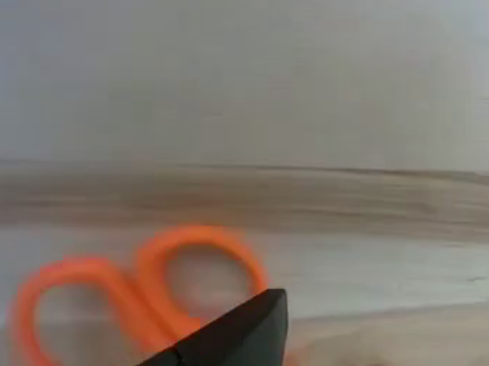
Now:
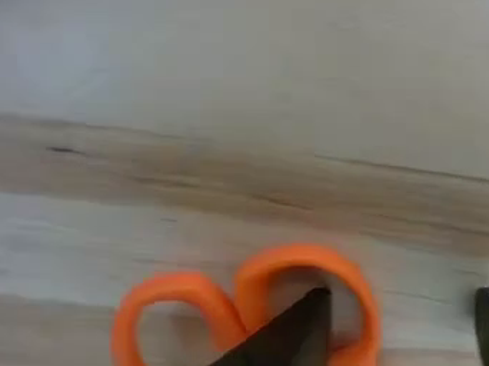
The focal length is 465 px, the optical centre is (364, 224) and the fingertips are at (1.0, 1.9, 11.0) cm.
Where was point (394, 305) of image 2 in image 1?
[273, 282]
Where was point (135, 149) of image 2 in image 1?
[6, 176]
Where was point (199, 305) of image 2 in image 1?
[97, 284]
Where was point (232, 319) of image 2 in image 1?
[135, 297]
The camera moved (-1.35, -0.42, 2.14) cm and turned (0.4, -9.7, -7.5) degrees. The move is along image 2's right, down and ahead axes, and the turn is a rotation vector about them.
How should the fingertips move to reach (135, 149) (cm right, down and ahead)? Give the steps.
Match in image 1: (6, 176)
Lens distortion: small
With the camera's turn undone = (6, 176) rotated by (-0.4, 9.7, 7.5) degrees = (126, 147)
Disparity in x = 126 - 135 = -9 px, too small to triangulate
Estimated depth: about 9.3 cm
Right of the camera = (x - centre x) * depth / focal length = (135 - 364) * 9.3 / 465 = -4.6 cm
Down from the camera = (y - centre y) * depth / focal length = (149 - 224) * 9.3 / 465 = -1.5 cm
Offset = (right, down, depth) - fingertips = (-4.6, -1.5, 9.3) - (1.0, 1.9, 11.0) = (-5.6, -3.4, -1.7) cm
Between the fingers? no
